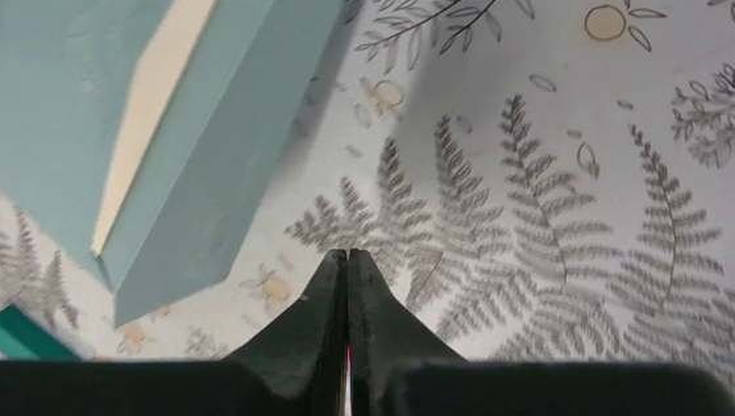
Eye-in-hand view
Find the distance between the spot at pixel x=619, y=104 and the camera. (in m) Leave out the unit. 0.136
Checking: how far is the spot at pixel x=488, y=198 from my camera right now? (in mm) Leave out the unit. 161
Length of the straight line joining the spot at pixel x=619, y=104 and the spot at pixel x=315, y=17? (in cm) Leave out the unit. 8.1
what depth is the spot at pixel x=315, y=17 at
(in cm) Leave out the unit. 15.3
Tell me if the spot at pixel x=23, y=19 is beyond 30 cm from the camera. No
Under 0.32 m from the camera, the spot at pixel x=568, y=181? Yes
